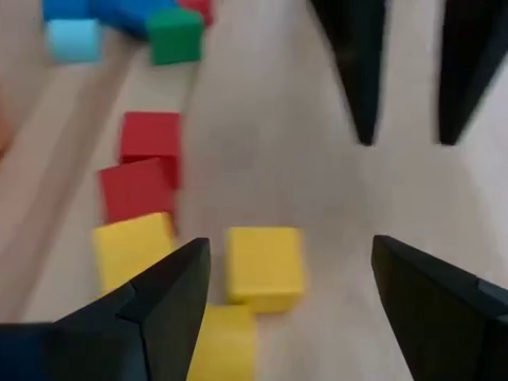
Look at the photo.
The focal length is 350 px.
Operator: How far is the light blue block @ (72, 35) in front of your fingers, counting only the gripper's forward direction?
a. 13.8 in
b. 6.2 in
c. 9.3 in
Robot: b.
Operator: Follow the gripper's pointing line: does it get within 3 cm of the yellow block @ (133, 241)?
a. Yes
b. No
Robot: b.
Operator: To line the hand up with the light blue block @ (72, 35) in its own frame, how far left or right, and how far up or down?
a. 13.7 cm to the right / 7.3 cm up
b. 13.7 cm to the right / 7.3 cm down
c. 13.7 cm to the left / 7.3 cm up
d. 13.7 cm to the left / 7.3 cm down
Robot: c.
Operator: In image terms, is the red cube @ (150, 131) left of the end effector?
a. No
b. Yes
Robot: b.
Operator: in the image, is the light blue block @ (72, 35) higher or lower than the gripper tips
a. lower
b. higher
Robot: b.
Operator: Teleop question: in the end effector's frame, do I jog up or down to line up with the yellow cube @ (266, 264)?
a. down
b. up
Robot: a.
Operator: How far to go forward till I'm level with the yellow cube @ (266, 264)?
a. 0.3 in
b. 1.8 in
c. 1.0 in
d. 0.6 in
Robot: c.
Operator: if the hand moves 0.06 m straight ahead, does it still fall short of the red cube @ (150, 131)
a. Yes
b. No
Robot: a.
